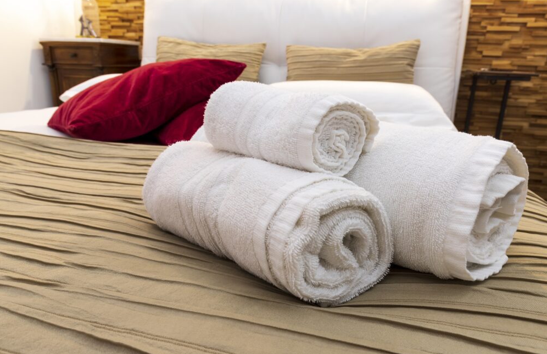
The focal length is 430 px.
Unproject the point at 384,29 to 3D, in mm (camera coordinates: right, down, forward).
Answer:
(495, -657, 1930)

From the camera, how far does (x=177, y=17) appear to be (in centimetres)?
220

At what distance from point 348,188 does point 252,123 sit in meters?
0.19

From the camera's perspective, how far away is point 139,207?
2.69 feet

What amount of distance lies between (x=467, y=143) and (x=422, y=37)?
1493 millimetres

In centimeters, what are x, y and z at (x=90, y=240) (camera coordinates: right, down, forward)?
(-28, 10, 66)

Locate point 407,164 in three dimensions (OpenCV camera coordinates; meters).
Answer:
(0.18, -0.02, 0.58)

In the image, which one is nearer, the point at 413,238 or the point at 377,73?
the point at 413,238

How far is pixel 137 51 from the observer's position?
2722 millimetres

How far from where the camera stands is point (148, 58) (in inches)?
90.6

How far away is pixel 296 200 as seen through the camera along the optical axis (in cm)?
48

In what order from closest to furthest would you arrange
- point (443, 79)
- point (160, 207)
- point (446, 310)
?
point (446, 310) < point (160, 207) < point (443, 79)

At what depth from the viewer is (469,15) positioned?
2.08 m

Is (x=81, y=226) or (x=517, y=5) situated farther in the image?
(x=517, y=5)

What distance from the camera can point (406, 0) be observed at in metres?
1.91

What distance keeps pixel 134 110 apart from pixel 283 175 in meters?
0.91

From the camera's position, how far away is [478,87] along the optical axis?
7.15ft

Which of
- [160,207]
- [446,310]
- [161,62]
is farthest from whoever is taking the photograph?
[161,62]

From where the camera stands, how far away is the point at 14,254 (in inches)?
23.8

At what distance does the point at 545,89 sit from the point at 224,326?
87.8 inches

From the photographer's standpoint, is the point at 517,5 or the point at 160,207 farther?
the point at 517,5

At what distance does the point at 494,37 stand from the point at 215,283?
2.10 metres

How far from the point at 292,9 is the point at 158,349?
1895mm
